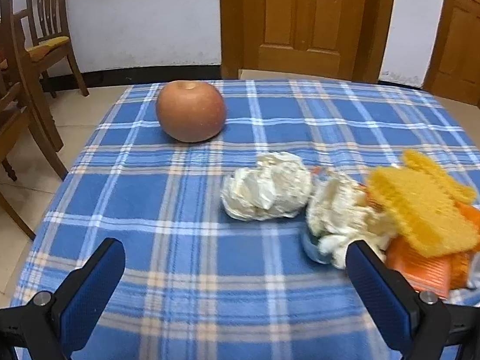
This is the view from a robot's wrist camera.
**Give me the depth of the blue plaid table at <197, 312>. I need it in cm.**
16 cm.

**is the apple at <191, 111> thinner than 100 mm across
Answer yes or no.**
Yes.

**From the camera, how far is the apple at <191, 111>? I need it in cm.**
26 cm.

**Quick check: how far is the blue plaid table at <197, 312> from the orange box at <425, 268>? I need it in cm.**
15 cm.

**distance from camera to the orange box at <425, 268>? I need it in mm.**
126 mm.

